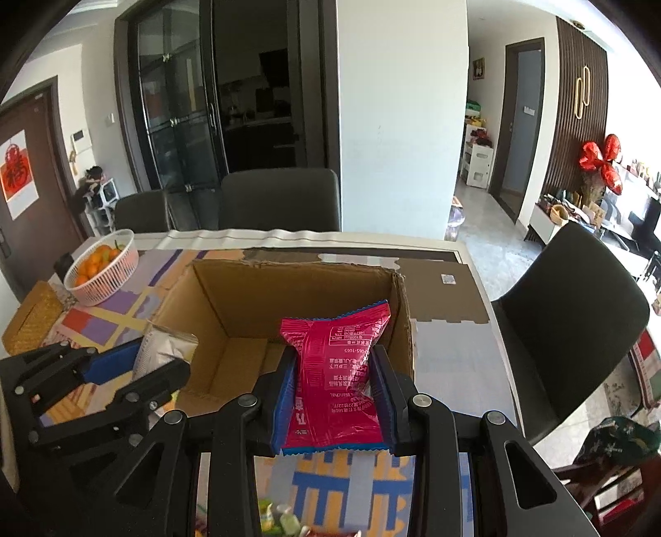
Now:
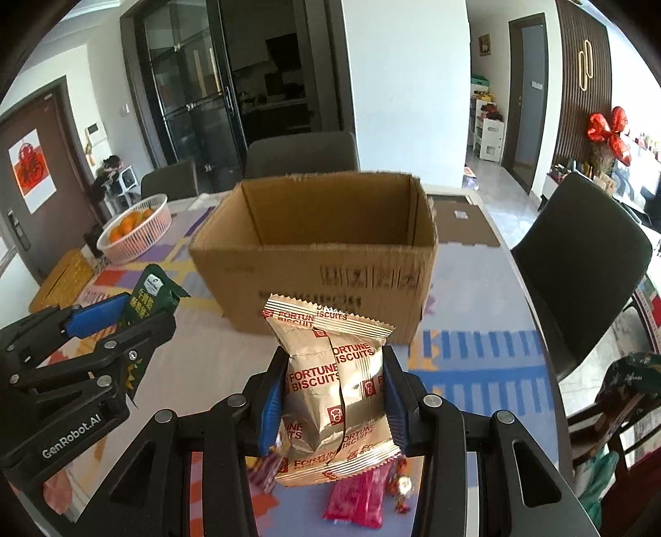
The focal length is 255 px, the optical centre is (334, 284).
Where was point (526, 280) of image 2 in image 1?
[512, 334]
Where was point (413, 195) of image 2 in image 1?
[395, 295]
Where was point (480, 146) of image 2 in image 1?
[468, 172]
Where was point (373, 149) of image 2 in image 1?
[357, 179]
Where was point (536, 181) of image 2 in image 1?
[523, 210]
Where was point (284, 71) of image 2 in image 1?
[275, 87]
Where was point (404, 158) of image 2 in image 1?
[389, 190]
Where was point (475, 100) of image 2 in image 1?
[466, 125]
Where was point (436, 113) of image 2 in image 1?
[426, 144]
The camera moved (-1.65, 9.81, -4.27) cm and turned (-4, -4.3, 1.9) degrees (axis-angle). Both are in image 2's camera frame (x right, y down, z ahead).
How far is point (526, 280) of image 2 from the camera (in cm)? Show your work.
Match in image 1: (512, 334)
Lens distortion: too large to triangulate
Depth ≈ 60.6 cm
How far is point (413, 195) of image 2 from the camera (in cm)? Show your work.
Match in image 1: (395, 295)
Lens distortion: too large to triangulate
Depth ≈ 28.2 cm
